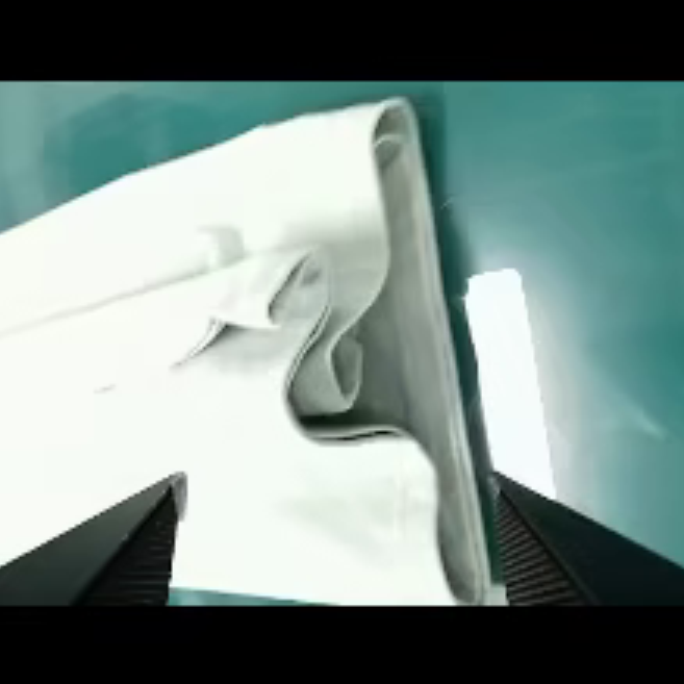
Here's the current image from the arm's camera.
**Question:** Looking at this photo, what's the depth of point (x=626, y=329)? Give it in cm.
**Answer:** 23 cm

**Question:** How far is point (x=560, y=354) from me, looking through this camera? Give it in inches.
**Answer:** 10 in

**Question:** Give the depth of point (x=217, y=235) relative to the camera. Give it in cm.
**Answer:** 30 cm

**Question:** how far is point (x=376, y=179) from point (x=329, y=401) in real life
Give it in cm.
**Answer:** 8 cm

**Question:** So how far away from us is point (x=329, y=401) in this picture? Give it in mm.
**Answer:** 262 mm

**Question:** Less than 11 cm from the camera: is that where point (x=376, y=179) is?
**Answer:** no

